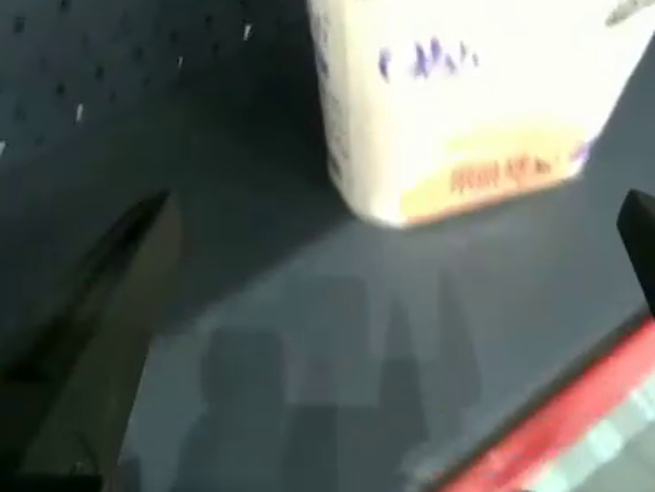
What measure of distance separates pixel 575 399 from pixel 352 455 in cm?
11.2

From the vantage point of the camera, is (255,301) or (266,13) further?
(266,13)

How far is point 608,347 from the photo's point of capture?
29.2cm

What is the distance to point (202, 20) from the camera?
37.3cm

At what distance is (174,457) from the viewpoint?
0.933 ft

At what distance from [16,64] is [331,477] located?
0.283 m

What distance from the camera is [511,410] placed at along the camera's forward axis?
28.8 cm

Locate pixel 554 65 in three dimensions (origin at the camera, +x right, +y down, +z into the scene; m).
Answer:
(0.099, -0.078, 0.246)

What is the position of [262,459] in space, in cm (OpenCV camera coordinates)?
(-3.0, 10.1, 28.0)

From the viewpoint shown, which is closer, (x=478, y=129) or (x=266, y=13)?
(x=478, y=129)

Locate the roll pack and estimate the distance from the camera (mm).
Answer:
[475,65], 235 mm

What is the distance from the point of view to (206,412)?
29.3 centimetres

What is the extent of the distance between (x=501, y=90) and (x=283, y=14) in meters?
0.209

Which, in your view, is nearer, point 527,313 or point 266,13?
point 527,313

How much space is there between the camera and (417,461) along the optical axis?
0.275 meters

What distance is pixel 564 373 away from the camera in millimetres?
286

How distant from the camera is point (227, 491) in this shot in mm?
275

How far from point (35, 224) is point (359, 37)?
241 millimetres
